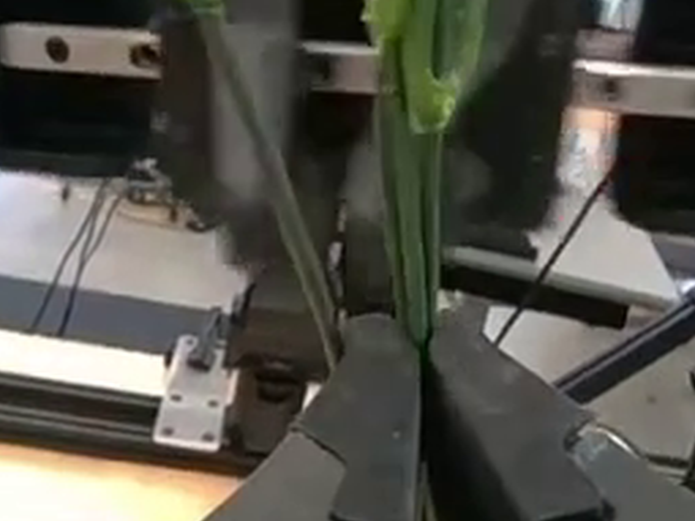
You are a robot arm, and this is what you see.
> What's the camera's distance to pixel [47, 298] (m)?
Roughly 2.945 metres.
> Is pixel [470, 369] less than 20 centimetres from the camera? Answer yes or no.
Yes.
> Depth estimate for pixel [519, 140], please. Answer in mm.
Roughly 169 millimetres.
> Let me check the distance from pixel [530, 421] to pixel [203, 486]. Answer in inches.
Roughly 24.2 inches.
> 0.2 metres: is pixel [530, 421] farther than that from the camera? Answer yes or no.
No.
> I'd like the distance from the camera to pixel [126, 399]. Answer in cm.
Roughly 72.2 centimetres.
